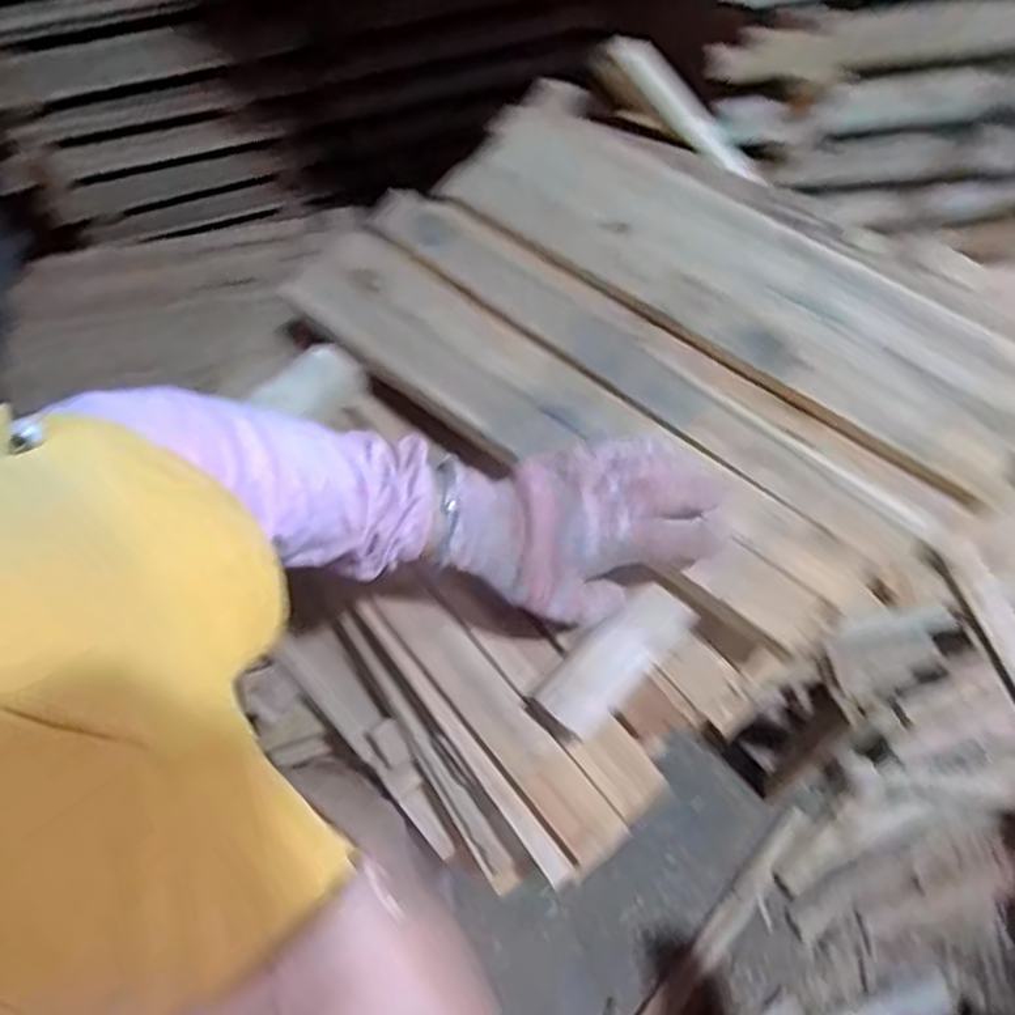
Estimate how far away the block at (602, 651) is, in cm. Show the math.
Opposite edges: (673, 595), (548, 728)
Real span ≈ 13.0 cm
Apparent span = √((673 - 548)² + (728 - 595)²) = 183 px
Focal length ≈ 790 px
Depth = focal length × real span / apparent span = 790 × 13.0 / 183 = 56.1 cm
